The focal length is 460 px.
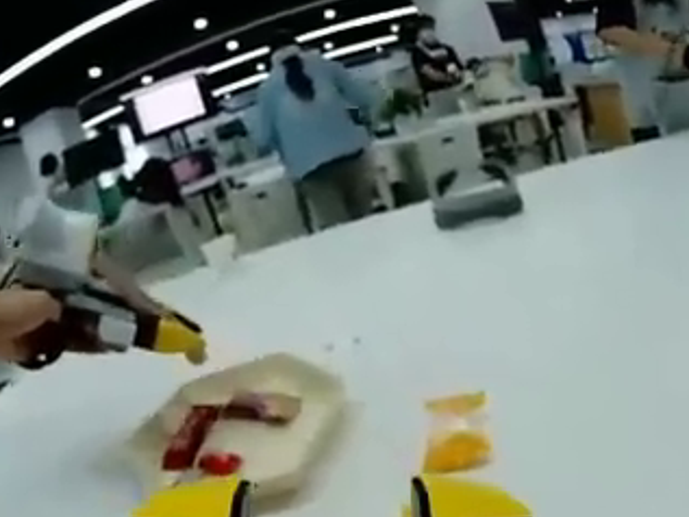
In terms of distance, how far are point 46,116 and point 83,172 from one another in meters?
1.727

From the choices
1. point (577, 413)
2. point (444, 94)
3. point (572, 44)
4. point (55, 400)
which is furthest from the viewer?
point (572, 44)

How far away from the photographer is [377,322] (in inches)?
22.17

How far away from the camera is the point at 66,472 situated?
0.405m

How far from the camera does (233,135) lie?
15.288 ft

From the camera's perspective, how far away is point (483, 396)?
1.106ft

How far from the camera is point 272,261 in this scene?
0.967 m

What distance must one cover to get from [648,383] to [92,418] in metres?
0.623

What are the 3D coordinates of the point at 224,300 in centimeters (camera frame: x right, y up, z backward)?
(-21.6, -7.7, -81.1)

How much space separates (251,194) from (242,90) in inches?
106.01

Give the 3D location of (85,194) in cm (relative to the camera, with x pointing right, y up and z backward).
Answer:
(-226.1, 57.0, -355.4)

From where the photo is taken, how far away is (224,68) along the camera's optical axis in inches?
192.05

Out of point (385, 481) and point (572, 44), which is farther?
point (572, 44)

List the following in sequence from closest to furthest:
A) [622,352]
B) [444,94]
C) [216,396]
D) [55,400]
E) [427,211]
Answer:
1. [622,352]
2. [216,396]
3. [55,400]
4. [427,211]
5. [444,94]

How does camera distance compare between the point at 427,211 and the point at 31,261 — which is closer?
the point at 31,261

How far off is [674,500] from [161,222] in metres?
2.191

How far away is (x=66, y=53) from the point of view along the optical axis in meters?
3.971

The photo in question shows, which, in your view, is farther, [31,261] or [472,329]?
[472,329]

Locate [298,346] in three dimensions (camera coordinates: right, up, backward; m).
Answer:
(-0.056, -0.109, -0.560)

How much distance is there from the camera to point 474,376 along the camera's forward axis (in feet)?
1.303

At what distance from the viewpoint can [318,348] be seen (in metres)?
0.541

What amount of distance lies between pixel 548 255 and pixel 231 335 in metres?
0.466

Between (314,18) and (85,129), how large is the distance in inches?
117.14
